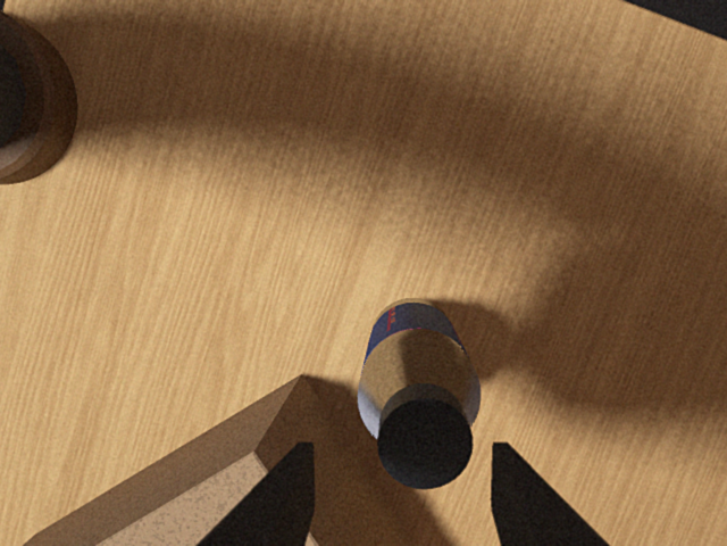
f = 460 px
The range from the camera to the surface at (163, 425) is 28.4 cm.
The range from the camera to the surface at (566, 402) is 26.4 cm.
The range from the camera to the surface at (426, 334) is 18.0 cm.
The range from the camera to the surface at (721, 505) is 26.4 cm.
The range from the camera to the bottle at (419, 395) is 14.3 cm.
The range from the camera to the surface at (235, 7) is 25.3 cm.
